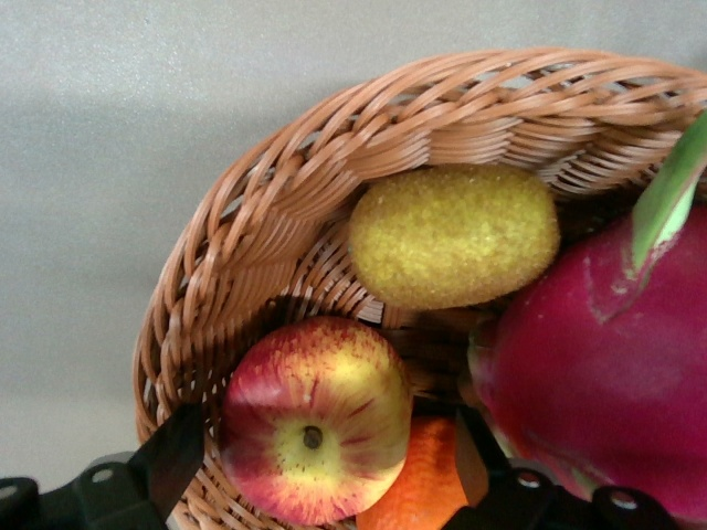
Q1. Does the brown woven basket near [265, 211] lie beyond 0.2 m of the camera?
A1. No.

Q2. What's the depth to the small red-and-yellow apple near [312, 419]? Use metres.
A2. Around 0.137 m.

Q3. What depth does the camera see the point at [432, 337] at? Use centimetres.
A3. Around 19.4 cm.

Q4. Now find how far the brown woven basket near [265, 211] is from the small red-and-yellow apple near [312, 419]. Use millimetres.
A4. Around 68 mm.

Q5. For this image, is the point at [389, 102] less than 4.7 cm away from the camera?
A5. No.

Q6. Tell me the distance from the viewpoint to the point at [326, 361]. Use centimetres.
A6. Around 13.9 cm.

